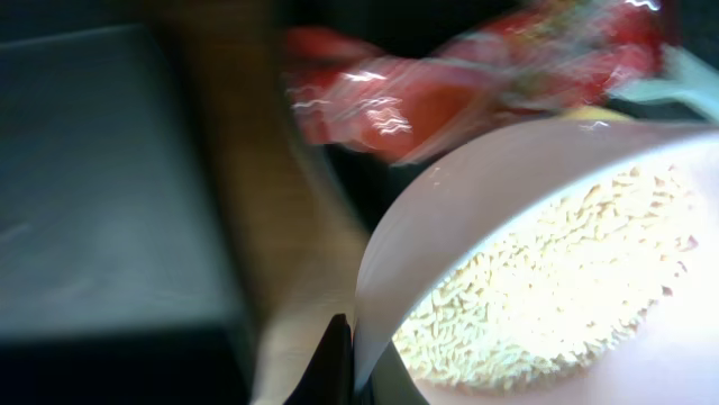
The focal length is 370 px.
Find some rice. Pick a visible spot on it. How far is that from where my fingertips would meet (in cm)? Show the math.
Where the fingertips would meet: at (359, 332), depth: about 9.5 cm
Rice: at (551, 296), depth: about 12.6 cm
Ahead = object depth - fingertip depth = 12.6 - 9.5 = 3.1 cm
Right of the fingertips: about 6.6 cm
Down from the fingertips: about -0.1 cm
Total distance = sqrt(ahead^2 + right^2 + down^2) = sqrt(3.1^2 + 6.6^2 + (-0.1)^2) = 7.3 cm
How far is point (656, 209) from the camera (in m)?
0.109
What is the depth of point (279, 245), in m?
0.190
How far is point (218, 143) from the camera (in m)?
0.169
